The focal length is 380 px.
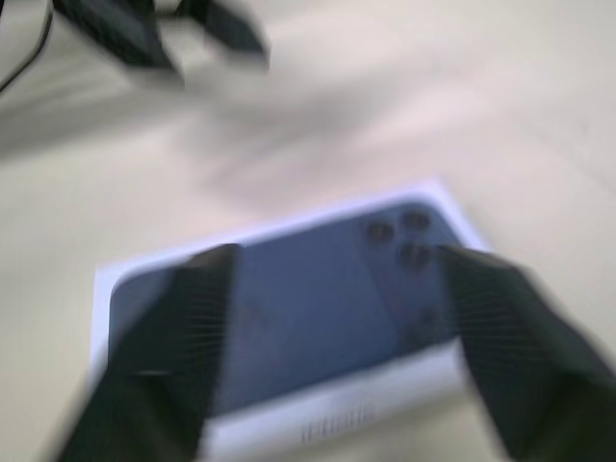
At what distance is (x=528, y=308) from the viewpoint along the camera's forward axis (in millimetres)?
68

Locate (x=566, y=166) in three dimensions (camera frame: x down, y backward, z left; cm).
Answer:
(-4.0, -22.9, -16.1)

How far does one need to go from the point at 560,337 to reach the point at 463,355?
24 millimetres

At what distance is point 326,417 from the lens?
13.7 centimetres

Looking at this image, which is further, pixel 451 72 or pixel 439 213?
pixel 451 72

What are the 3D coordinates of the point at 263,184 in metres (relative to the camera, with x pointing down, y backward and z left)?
(-0.030, -0.244, 0.025)

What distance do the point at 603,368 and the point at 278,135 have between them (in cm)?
24.4

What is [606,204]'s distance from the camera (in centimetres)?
20.8

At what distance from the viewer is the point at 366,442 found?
129mm

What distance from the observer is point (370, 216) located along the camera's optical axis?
19.1cm

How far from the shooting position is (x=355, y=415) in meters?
0.136

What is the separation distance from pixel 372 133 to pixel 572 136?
13.0cm

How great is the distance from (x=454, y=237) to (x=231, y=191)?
0.136 m

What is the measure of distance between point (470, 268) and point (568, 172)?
0.193 meters

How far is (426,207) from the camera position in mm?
201

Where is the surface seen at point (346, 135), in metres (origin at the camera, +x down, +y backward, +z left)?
(-0.068, -0.269, -0.031)

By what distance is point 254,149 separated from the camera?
26.9 centimetres

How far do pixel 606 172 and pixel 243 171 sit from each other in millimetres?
223

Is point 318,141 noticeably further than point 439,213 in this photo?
Yes

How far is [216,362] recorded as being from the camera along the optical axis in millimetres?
77
